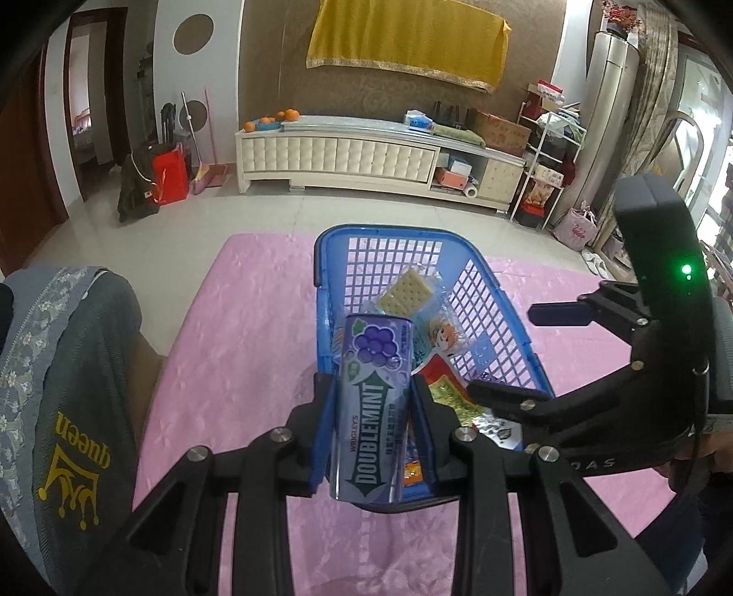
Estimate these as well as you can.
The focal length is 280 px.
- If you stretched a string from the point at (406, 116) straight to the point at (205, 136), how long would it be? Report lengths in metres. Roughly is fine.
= 1.3
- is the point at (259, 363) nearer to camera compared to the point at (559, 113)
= Yes.
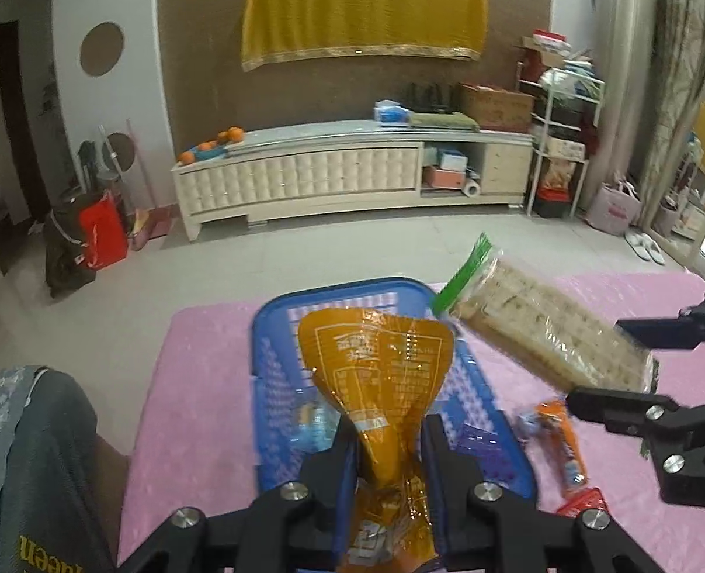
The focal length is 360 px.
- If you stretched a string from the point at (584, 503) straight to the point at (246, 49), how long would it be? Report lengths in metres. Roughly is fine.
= 1.8
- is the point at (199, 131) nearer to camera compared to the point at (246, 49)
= No.
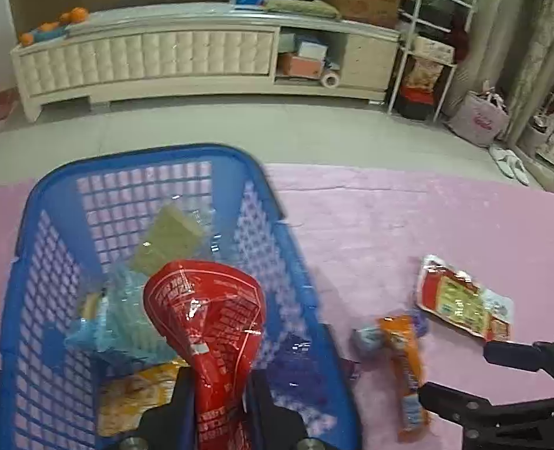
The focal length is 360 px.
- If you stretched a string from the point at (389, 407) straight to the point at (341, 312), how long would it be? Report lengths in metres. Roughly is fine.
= 0.1
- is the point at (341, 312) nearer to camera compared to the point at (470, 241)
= Yes.
